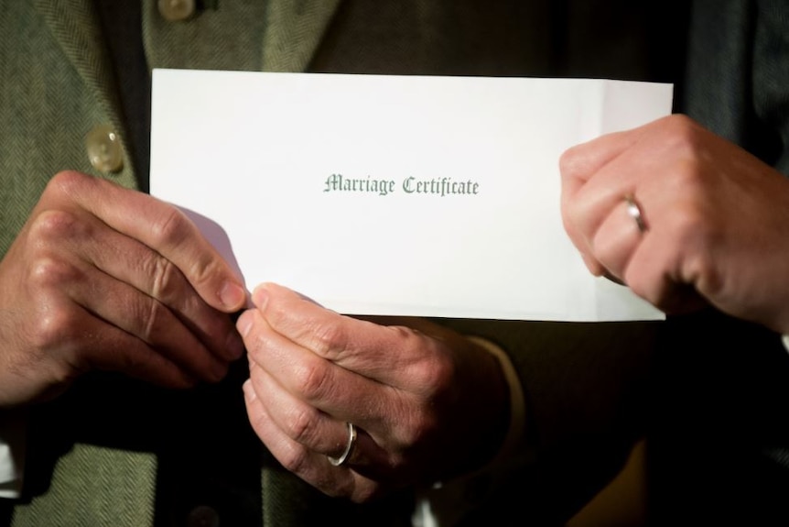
- Say the depth of pixel (194,242).
- 29.7 centimetres
- Give an estimate of the distance between the jacket button seen at (104,149) and pixel (194,242).
- 7.0 centimetres
- Could you work out the distance between pixel (146,251) and the white envelope seen at (395,187)?
- 10.6 centimetres
- Compute the depth of pixel (146,251) in camera coordinates.
- 29.9 centimetres
- The jacket button seen at (104,149) is less than 40 centimetres from camera, true? Yes or no?
- yes
